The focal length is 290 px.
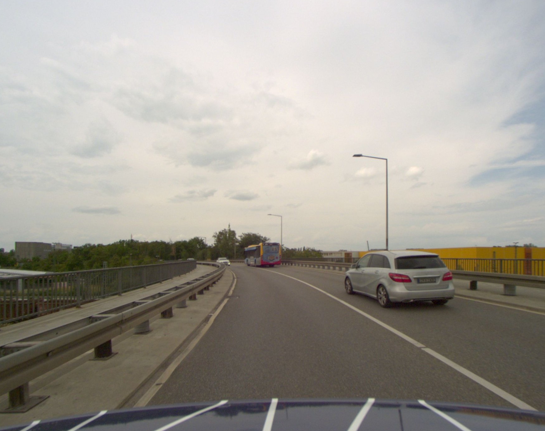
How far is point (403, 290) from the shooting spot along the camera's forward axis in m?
6.38

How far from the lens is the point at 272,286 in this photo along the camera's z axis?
1513 centimetres

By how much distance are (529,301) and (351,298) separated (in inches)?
193

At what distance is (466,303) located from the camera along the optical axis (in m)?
5.86

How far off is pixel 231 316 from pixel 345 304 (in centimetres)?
364

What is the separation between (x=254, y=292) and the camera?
12.4m

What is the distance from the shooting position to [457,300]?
591 centimetres

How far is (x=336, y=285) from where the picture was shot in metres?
13.6

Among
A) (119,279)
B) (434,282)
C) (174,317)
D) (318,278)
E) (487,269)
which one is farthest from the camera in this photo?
(318,278)

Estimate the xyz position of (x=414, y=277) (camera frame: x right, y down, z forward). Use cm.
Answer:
(313, 136, 613)

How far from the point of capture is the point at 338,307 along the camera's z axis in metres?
8.35

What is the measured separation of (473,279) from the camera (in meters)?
6.02

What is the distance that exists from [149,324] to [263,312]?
147 inches

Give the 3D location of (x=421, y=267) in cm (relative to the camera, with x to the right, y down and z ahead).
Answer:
(335, 115, 624)

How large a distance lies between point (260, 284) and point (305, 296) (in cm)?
549

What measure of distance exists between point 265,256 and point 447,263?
95.0 feet

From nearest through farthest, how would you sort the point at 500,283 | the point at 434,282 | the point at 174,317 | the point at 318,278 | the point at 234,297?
the point at 434,282, the point at 174,317, the point at 500,283, the point at 234,297, the point at 318,278

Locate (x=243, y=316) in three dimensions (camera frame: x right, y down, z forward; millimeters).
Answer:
(-808, 2806, 7668)

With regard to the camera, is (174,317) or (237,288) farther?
(237,288)

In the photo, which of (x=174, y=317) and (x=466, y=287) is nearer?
(x=466, y=287)

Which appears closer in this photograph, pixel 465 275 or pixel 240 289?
pixel 465 275

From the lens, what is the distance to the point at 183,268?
20140 mm

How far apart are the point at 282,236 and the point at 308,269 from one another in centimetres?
2283
